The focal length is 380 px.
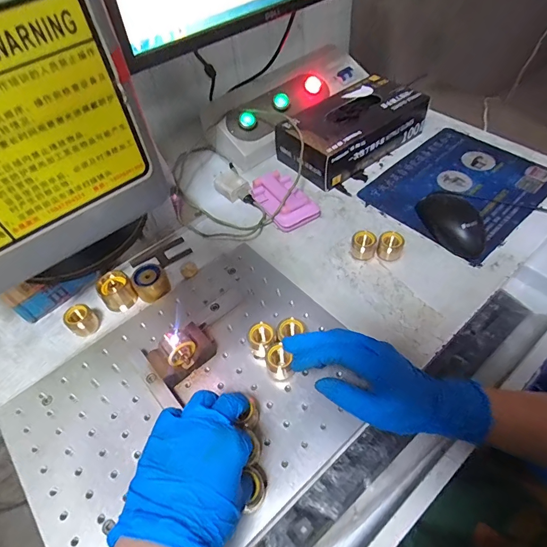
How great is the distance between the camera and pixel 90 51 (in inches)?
4.75

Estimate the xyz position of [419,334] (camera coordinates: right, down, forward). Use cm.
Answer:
(16.3, 6.9, 42.7)

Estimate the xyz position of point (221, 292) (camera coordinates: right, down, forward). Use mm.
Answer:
(-64, 24, 469)

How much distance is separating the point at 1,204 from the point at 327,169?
47.2cm

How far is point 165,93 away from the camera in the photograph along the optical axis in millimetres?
791

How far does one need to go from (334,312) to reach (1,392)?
1.267 ft

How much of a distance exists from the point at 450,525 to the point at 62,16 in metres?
0.544

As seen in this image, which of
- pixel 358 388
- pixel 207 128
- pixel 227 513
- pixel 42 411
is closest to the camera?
pixel 227 513

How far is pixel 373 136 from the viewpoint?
57.1cm

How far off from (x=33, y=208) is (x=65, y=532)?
1.062 feet

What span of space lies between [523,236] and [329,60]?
0.451m

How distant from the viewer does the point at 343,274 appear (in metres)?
0.485

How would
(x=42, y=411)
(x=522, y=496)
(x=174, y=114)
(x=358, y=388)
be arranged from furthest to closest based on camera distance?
(x=174, y=114) → (x=522, y=496) → (x=42, y=411) → (x=358, y=388)

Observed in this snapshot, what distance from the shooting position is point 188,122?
850mm

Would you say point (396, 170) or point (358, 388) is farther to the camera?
point (396, 170)

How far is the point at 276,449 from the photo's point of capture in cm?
35.7

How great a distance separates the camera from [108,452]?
0.365 metres

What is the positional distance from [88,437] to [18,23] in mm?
373

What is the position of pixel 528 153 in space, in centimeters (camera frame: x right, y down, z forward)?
(40.4, -19.0, 60.7)

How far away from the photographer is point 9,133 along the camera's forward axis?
11.9 cm

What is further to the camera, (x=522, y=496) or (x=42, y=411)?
(x=522, y=496)

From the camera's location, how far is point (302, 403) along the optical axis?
0.381 m

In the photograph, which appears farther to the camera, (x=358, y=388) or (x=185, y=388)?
(x=185, y=388)
